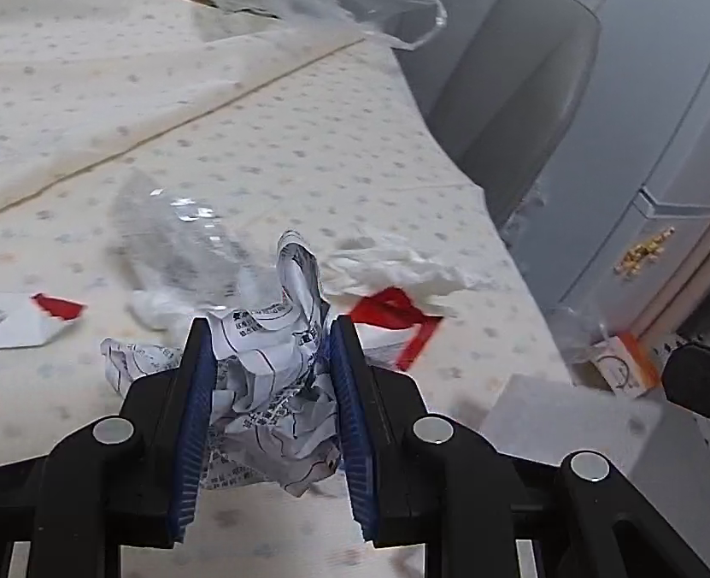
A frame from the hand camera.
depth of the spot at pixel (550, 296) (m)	1.316
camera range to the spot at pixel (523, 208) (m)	1.343
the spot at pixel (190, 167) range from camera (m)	0.341
